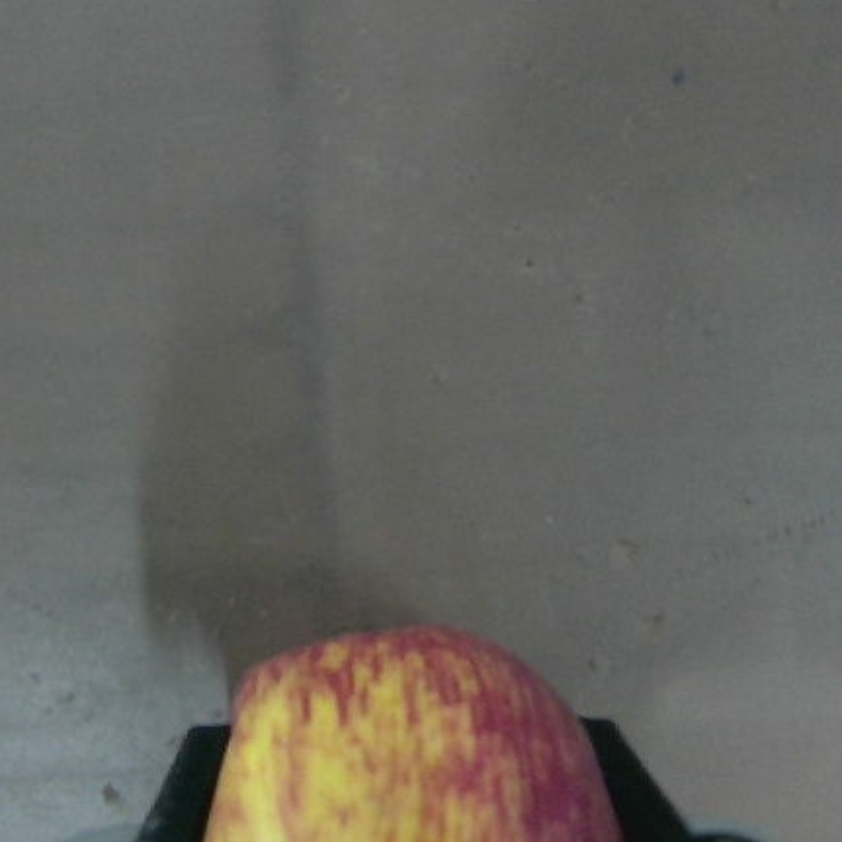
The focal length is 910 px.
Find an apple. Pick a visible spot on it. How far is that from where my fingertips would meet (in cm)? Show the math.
Where the fingertips would meet: pixel (397, 770), depth ≈ 16.0 cm
Apple: pixel (407, 772), depth ≈ 10.8 cm
Ahead = object depth - fingertip depth = 10.8 - 16.0 = -5.2 cm
Right of the fingertips ≈ -0.3 cm
Down from the fingertips ≈ -1.9 cm
Straight-line distance = √(ahead² + right² + down²) = √((-5.2)² + (-0.3)² + (-1.9)²) = 5.5 cm
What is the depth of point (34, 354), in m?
0.147
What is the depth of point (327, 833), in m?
0.105
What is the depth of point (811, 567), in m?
0.156
